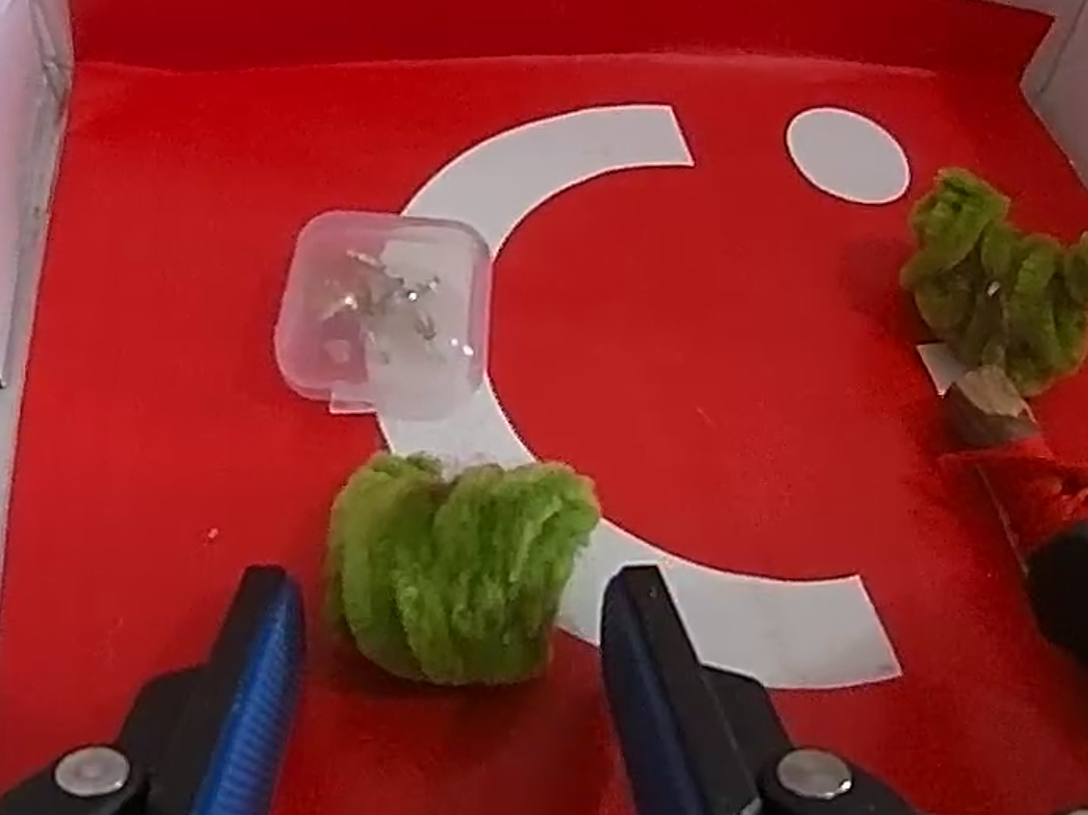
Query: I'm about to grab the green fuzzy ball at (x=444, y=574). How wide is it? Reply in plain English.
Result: Just about 3 cm.
